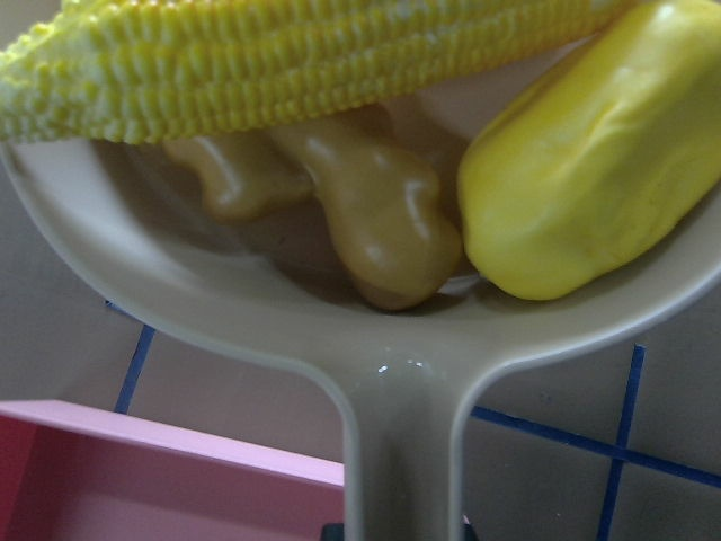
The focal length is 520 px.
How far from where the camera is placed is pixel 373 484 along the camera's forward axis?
125 mm

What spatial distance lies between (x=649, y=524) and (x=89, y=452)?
453 millimetres

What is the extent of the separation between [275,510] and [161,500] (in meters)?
0.086

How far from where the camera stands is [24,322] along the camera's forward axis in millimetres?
411

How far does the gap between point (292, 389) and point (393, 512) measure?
0.999 ft

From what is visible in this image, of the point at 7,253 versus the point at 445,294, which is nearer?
the point at 445,294

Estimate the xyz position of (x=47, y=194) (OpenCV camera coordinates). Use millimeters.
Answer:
(-91, -23, 151)

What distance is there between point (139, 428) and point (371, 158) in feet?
0.960

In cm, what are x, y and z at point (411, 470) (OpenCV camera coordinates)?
(1.3, 4.8, 12.8)

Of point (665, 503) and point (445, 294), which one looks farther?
point (665, 503)

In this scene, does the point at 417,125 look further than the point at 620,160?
Yes

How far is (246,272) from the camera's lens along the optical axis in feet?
0.582

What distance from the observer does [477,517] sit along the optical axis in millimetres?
420

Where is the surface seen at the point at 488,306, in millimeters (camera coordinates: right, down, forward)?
(41, 11, 169)

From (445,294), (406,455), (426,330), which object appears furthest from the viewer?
(445,294)

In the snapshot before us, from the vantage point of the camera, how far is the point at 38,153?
0.155 meters

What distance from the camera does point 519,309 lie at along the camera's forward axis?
0.163 meters

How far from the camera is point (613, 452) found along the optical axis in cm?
43.6

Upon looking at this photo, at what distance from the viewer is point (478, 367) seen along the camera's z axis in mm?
142

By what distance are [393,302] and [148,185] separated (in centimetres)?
9.3

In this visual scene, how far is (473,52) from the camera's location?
0.145m

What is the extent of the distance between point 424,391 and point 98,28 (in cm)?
11.8

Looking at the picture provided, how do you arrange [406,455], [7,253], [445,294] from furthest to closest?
1. [7,253]
2. [445,294]
3. [406,455]
